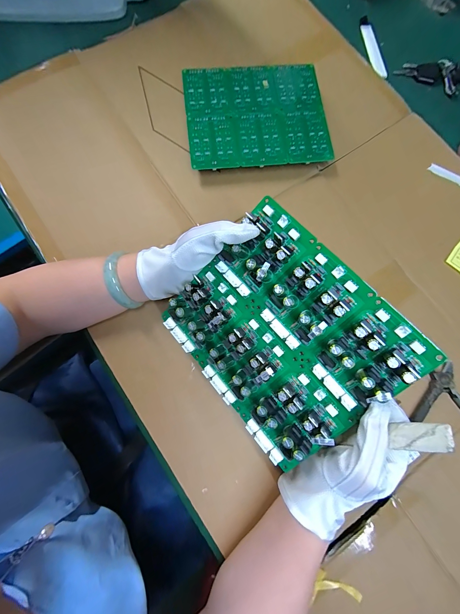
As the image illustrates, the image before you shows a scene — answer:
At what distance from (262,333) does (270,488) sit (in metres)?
0.192

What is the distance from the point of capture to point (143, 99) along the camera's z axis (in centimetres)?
46.8

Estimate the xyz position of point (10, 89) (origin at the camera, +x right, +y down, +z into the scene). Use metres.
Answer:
(-0.343, -0.339, 0.388)

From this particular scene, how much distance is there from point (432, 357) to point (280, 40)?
0.566 metres

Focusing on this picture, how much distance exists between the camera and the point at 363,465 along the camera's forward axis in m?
0.199

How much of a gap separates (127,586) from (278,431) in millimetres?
201

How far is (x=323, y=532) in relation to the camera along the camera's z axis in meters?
0.222

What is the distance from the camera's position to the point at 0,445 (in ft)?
0.749

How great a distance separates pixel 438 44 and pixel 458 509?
0.764 meters

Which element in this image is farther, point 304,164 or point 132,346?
point 304,164

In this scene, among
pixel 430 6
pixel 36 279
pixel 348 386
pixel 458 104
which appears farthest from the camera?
pixel 430 6

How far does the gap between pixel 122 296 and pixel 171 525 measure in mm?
357

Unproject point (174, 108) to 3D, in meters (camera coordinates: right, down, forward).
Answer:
(-0.113, -0.406, 0.509)

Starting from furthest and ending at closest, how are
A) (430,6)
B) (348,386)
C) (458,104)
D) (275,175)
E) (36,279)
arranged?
(430,6), (458,104), (275,175), (36,279), (348,386)

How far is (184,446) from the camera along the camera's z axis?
1.054 ft

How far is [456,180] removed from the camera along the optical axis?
1.276 feet

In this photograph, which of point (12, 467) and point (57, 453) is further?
point (57, 453)

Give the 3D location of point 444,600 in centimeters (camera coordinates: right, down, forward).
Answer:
(24.8, 33.9, 28.8)

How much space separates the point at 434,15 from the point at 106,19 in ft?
2.033

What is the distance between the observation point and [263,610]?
0.740 feet

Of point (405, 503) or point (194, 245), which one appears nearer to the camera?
point (194, 245)

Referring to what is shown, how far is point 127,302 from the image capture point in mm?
292

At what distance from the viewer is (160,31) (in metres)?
0.456
